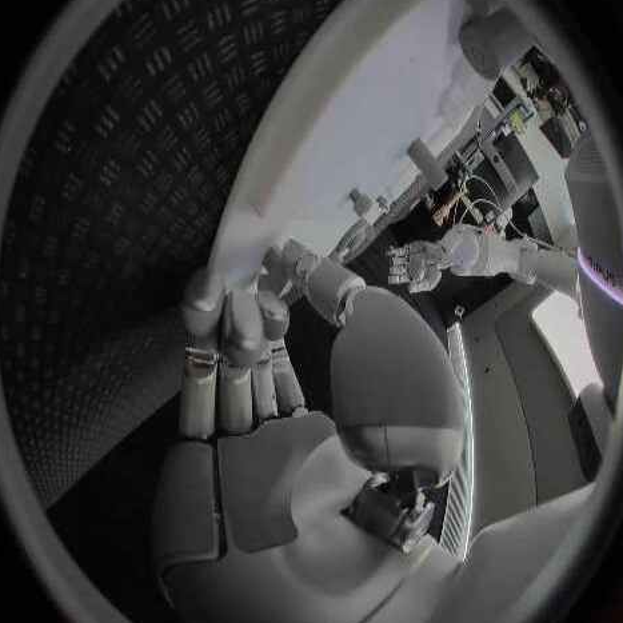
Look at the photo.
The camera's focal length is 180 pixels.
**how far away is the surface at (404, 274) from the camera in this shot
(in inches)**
17.4 inches

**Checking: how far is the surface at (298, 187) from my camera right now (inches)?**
2.7 inches

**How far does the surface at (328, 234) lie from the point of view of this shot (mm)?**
200 millimeters

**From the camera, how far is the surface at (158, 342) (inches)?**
4.0 inches

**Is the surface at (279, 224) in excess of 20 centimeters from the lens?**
no

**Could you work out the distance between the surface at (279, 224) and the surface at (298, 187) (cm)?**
4.0 centimeters

